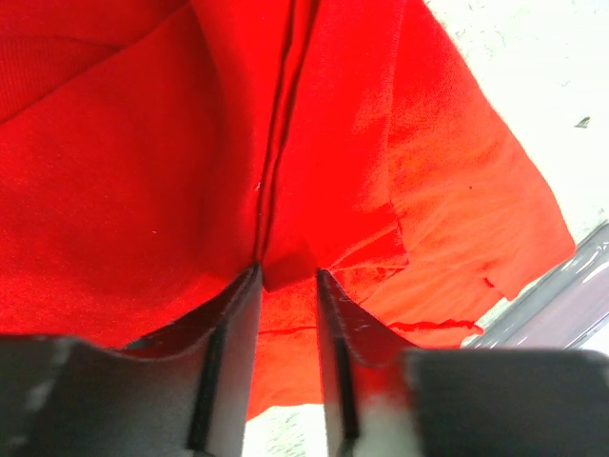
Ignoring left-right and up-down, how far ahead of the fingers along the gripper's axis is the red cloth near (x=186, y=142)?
0.010 m
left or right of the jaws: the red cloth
Left
